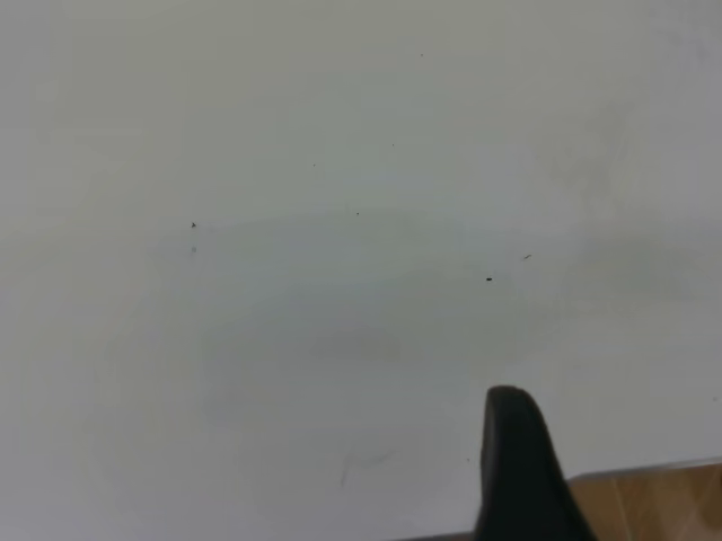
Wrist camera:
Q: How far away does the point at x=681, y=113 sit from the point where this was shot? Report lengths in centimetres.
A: 52.7 cm
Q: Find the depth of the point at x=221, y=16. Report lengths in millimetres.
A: 580 mm
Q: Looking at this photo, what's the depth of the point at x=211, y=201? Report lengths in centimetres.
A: 50.2 cm
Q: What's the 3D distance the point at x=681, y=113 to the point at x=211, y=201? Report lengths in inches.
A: 14.1 in
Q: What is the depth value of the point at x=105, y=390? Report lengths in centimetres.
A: 44.1 cm
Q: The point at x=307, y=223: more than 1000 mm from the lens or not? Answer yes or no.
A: no
